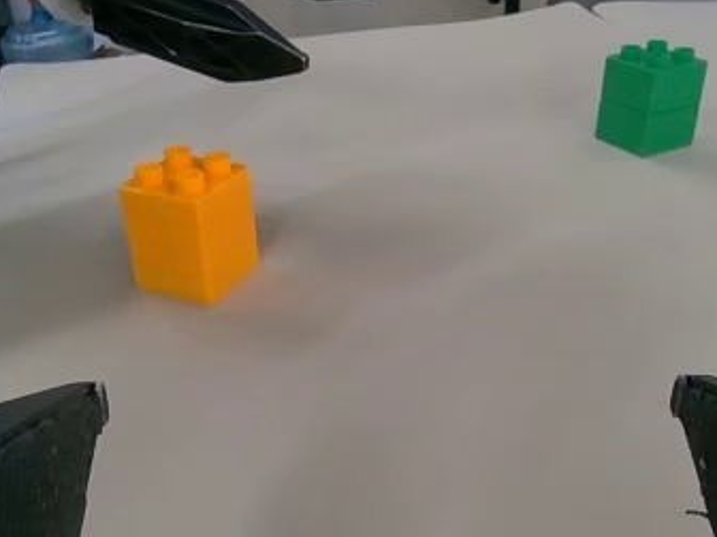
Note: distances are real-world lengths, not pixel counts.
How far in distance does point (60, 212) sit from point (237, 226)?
4.00 inches

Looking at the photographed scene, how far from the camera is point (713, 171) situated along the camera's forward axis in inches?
14.56

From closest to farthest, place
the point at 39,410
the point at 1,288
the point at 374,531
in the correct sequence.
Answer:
the point at 39,410 → the point at 374,531 → the point at 1,288

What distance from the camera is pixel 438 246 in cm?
31.1

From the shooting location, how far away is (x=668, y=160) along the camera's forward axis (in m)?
0.38

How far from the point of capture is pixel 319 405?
0.749 feet

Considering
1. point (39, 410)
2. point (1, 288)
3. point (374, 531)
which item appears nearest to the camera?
point (39, 410)

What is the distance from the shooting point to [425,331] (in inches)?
10.27

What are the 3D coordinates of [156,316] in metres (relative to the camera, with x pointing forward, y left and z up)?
(0.273, 0.065, -0.016)

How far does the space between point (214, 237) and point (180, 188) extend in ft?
0.06

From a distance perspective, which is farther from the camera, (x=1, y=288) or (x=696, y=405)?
(x=1, y=288)

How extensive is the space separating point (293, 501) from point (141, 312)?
0.11 meters

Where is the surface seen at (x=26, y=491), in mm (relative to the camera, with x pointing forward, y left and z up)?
(77, 31, -21)

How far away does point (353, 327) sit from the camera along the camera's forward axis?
0.27 metres

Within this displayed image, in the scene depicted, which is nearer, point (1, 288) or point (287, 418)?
point (287, 418)

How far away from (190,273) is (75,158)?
158 millimetres

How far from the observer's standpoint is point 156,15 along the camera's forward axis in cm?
29.2

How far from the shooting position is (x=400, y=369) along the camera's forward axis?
243 mm

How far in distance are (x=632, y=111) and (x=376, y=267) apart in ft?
0.54

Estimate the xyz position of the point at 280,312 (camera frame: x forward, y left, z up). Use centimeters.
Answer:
(27.3, 2.5, -1.4)

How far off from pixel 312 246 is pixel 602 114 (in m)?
0.17

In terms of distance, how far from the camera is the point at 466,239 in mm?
314
